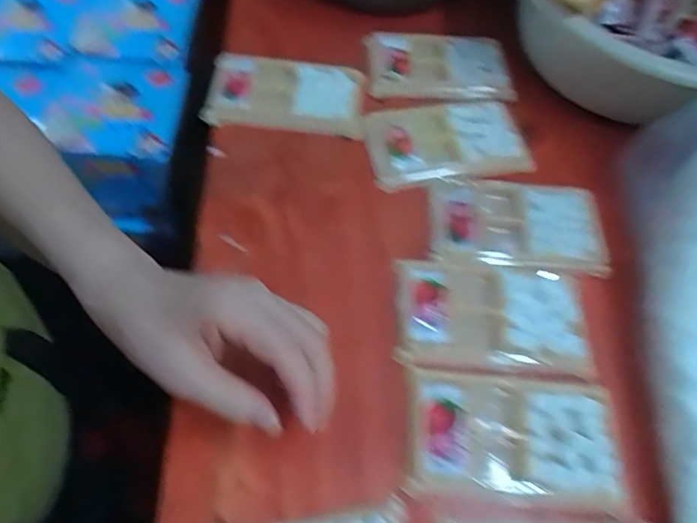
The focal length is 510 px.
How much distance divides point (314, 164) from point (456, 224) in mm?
128

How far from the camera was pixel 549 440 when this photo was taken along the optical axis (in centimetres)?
33.6

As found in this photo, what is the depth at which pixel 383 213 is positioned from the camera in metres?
0.417

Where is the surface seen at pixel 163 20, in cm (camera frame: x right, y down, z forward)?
(-26.1, -33.9, 71.8)

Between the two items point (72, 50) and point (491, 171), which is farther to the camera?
point (72, 50)

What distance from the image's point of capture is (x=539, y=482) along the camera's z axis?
0.322 metres

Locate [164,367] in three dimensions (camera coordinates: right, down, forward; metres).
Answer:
(-0.097, 0.056, 0.267)

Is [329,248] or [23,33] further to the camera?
[23,33]

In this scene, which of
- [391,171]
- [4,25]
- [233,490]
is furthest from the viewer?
[4,25]

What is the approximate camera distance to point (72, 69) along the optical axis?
0.655 metres

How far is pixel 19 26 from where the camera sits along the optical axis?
0.667 metres

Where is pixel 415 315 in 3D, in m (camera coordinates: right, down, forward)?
(0.048, 0.039, 0.369)

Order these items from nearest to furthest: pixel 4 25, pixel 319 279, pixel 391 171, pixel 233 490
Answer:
pixel 233 490
pixel 319 279
pixel 391 171
pixel 4 25

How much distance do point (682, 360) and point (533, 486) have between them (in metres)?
0.128

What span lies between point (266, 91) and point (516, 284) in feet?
0.894

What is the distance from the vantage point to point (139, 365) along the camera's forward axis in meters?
0.271

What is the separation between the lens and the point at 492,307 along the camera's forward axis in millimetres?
376

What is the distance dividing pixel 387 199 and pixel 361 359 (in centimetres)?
13.7

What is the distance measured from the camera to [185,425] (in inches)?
12.93

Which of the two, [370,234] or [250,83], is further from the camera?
[250,83]

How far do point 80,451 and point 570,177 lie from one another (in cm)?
53.7

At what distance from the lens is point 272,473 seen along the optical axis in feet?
1.059

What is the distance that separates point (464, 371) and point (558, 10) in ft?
0.982
